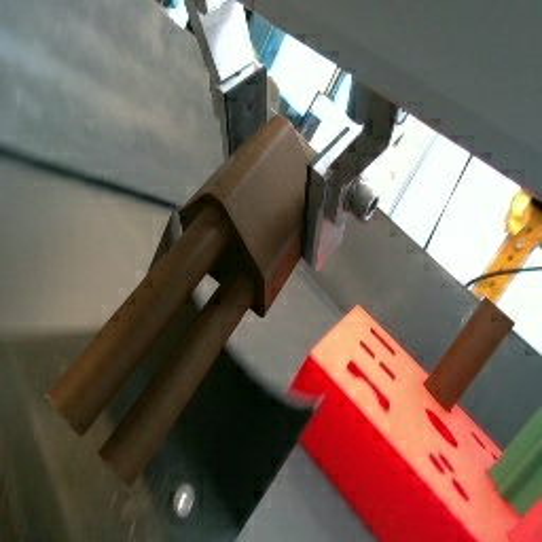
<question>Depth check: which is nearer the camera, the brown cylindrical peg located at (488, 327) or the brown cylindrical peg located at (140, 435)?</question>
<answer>The brown cylindrical peg located at (140, 435).</answer>
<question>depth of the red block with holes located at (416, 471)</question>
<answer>22.3 centimeters.</answer>
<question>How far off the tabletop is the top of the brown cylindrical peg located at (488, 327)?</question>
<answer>13.6 centimeters.</answer>
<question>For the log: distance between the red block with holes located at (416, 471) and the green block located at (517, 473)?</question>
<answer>13.3 centimeters.</answer>
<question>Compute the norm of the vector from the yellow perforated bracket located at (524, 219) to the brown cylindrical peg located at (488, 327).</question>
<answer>26.0 centimeters.</answer>
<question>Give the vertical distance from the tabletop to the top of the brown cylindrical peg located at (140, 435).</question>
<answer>9.2 centimeters.</answer>
